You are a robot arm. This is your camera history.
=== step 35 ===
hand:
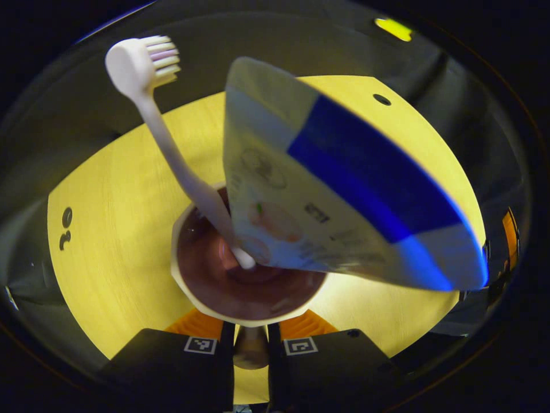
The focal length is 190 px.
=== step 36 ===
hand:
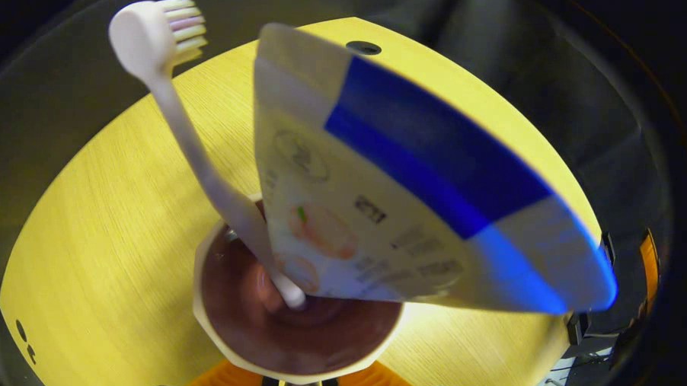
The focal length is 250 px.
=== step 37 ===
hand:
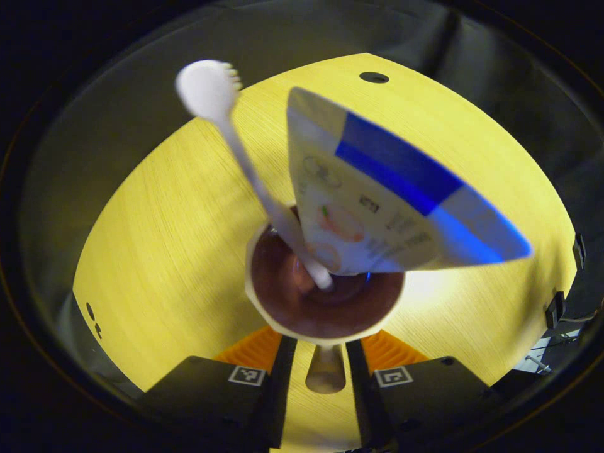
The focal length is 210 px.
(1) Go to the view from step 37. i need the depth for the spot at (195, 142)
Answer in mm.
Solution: 241
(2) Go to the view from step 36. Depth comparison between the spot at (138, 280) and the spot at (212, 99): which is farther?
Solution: spot at (212, 99)
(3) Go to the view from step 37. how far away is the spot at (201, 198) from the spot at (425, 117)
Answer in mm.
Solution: 350
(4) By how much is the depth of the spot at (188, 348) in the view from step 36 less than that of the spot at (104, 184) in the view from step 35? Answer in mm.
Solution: 105
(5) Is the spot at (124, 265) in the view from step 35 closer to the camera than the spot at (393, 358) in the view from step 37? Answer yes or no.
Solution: no
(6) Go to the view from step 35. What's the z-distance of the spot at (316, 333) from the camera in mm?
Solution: 68
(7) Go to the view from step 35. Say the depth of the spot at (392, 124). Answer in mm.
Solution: 323
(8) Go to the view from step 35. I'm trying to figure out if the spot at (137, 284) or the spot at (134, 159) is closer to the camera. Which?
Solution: spot at (137, 284)
